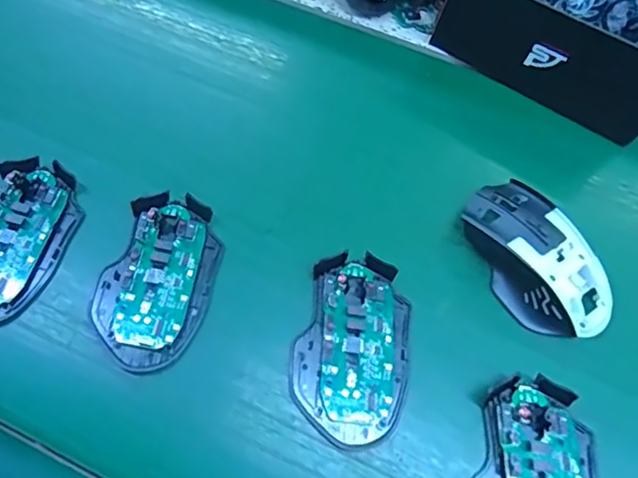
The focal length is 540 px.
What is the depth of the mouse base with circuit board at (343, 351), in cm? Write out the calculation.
Edge pixels: (367, 252), (358, 448)
True size ≈ 12.7 cm
Size in pixels = sqrt((367 - 358)^2 + (448 - 252)^2) = 196 px
Depth = focal length * true size / size in pixels = 540 * 12.7 / 196 = 35.0 cm
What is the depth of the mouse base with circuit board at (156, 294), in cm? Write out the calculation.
Edge pixels: (194, 196), (122, 367)
True size ≈ 12.5 cm
Size in pixels = sqrt((194 - 122)^2 + (367 - 196)^2) = 186 px
Depth = focal length * true size / size in pixels = 540 * 12.5 / 186 = 36.3 cm
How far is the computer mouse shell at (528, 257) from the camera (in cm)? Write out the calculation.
Edge pixels: (484, 186), (588, 338)
True size ≈ 12.8 cm
Size in pixels = sqrt((588 - 484)^2 + (338 - 186)^2) = 184 px
Depth = focal length * true size / size in pixels = 540 * 12.8 / 184 = 37.6 cm
